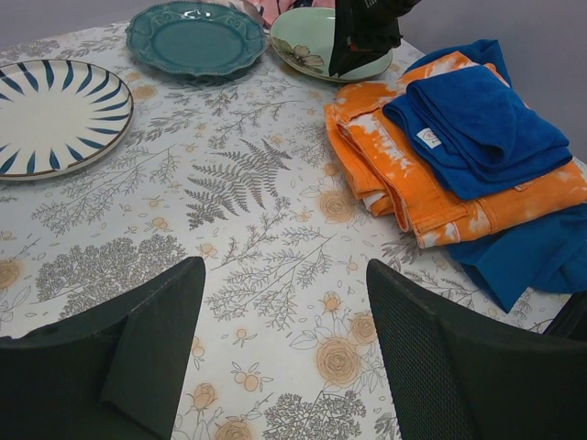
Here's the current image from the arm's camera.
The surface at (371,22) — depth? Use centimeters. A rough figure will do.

I'd say 43 cm.

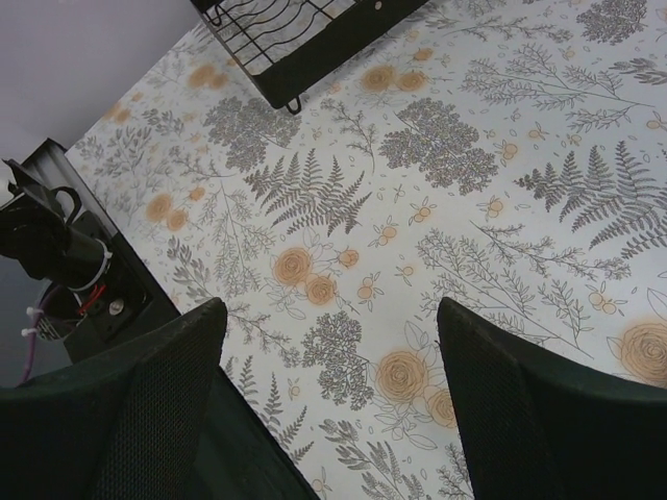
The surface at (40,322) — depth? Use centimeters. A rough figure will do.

I'd say 49 cm.

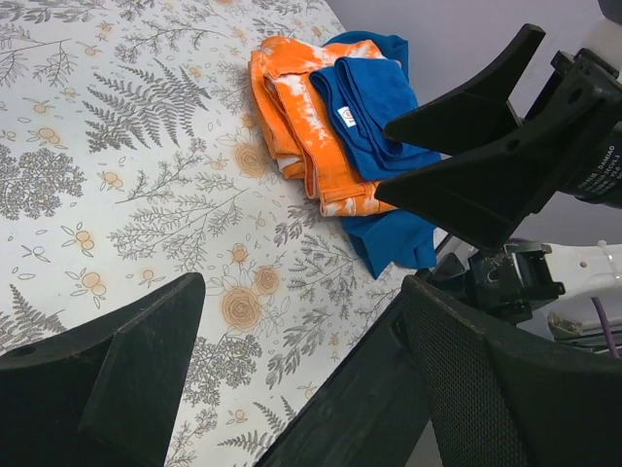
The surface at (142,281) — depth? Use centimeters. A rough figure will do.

I'd say 31 cm.

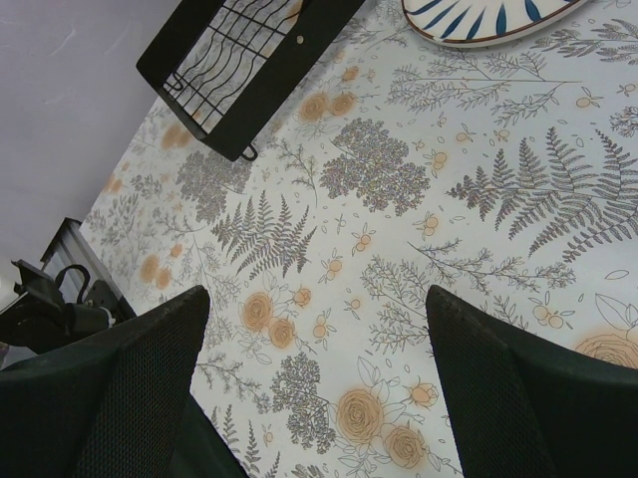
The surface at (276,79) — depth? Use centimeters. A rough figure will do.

I'd say 42 cm.

